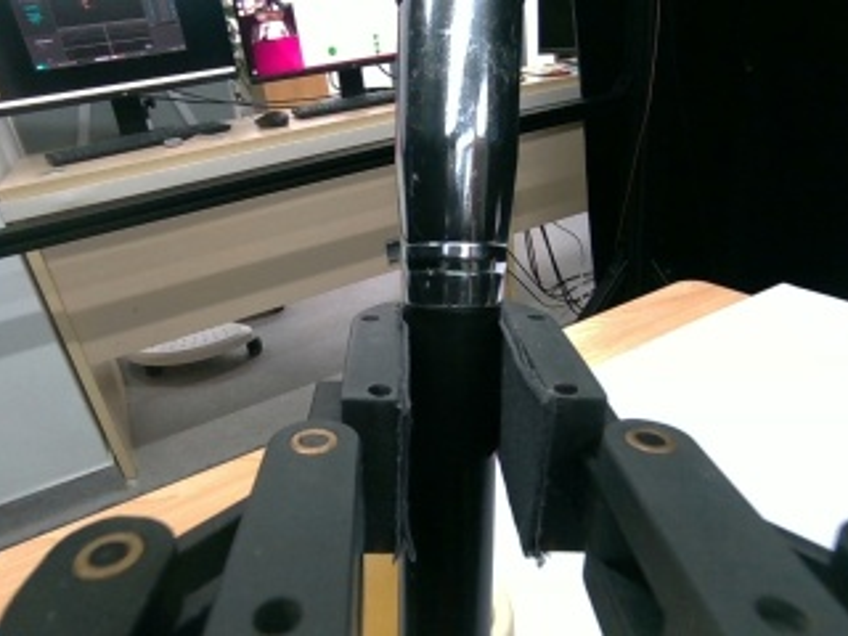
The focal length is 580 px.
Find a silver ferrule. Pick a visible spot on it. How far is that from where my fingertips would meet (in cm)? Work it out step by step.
Where the fingertips would meet: pixel (439, 355), depth ≈ 11.4 cm
Silver ferrule: pixel (462, 33), depth ≈ 9.0 cm
Ahead = object depth − fingertip depth = 9.0 − 11.4 = -2.4 cm
Right of the fingertips ≈ 0.2 cm
Down from the fingertips ≈ -5.2 cm
Distance = √(ahead² + right² + down²) = √((-2.4)² + 0.2² + (-5.2)²) = 5.7 cm
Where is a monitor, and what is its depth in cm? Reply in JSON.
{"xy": [59, 51], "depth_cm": 137.5}
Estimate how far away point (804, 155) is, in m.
1.263
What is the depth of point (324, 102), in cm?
169.3
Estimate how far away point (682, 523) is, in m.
0.058
